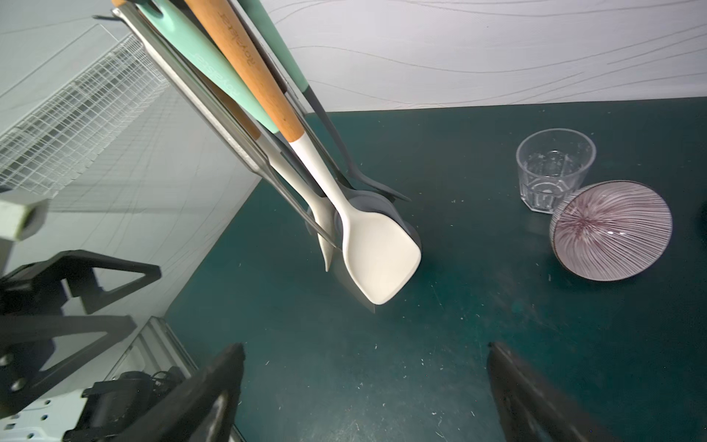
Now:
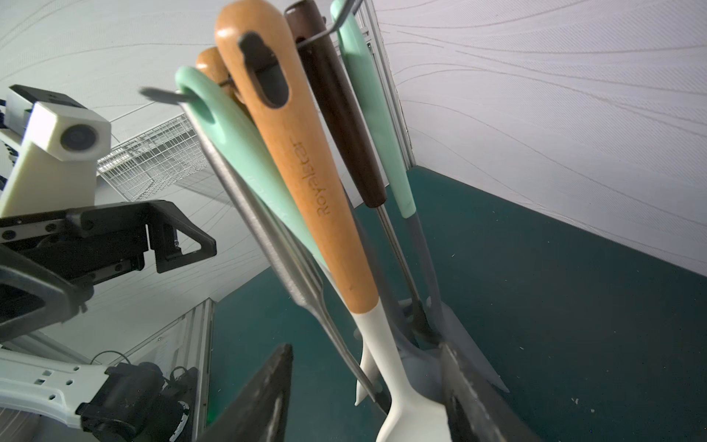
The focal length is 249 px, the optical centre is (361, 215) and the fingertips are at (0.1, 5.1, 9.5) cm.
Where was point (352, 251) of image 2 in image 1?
[276, 90]
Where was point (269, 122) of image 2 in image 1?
[202, 3]
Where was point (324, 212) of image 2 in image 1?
[251, 62]
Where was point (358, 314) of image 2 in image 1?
[295, 141]
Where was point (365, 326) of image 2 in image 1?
[304, 151]
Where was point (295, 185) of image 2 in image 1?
[228, 46]
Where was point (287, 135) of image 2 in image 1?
[215, 10]
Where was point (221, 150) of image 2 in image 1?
[170, 40]
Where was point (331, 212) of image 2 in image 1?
[255, 62]
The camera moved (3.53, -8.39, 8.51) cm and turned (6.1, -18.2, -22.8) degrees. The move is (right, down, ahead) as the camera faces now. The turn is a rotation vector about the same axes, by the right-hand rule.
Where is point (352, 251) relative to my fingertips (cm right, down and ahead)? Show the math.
Same point in image 1: (276, 90)
Lens distortion: small, but non-square pixels can throw off triangulation
Depth ≈ 11.5 cm
Right of the camera ≈ -0.4 cm
Down from the camera ≈ 1.5 cm
Offset = (right, down, depth) − fingertips = (-0.4, 1.5, 11.5) − (0.1, 5.1, 9.5) = (-0.5, -3.6, 2.0) cm
Between the fingers? no
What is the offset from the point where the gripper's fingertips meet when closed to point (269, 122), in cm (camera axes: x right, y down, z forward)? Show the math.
Same point in image 1: (202, 3)
Lens distortion: small, but non-square pixels can throw off triangulation
Depth ≈ 8.4 cm
Right of the camera ≈ -3.1 cm
Down from the camera ≈ -2.9 cm
Offset = (right, down, depth) − fingertips = (-3.1, -2.9, 8.4) − (0.1, 5.1, 9.5) = (-3.2, -8.0, -1.1) cm
Between the fingers? no
